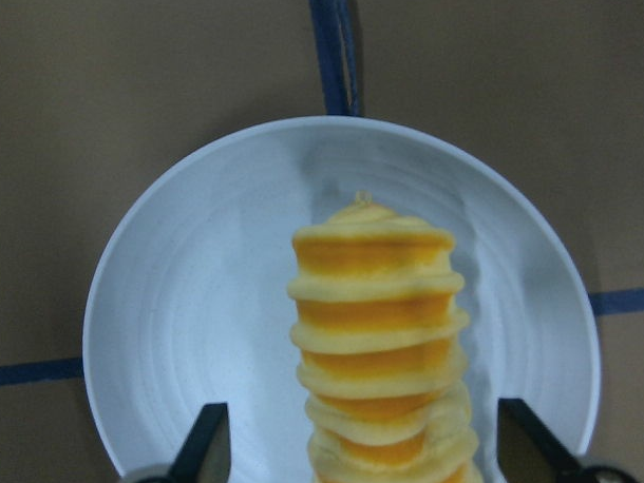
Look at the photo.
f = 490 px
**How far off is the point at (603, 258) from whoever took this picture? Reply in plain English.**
Along the camera's viewing axis, the point at (603, 258) is 20 centimetres out.

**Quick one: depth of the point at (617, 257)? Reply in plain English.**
The distance between the lens and the point at (617, 257) is 20 centimetres.

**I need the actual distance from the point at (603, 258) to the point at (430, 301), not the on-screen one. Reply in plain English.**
The estimated distance from the point at (430, 301) to the point at (603, 258) is 8 centimetres.

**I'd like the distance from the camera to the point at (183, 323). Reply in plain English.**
The camera's distance to the point at (183, 323) comes out to 22 centimetres.

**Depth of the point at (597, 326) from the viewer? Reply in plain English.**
The depth at the point at (597, 326) is 20 centimetres.

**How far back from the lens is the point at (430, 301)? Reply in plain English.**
The estimated depth of the point at (430, 301) from the camera is 17 centimetres.

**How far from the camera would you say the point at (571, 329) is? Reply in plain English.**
Seen from the camera, the point at (571, 329) lies at a depth of 18 centimetres.

